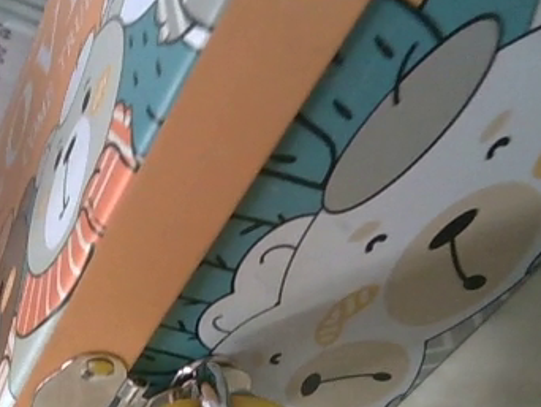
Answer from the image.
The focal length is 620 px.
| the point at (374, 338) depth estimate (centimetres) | 10.9 |
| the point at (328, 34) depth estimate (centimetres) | 6.6 |
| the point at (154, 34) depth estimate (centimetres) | 7.6 |
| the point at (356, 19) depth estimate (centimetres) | 6.7 |
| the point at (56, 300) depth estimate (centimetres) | 8.5 |
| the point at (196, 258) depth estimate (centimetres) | 8.0 |
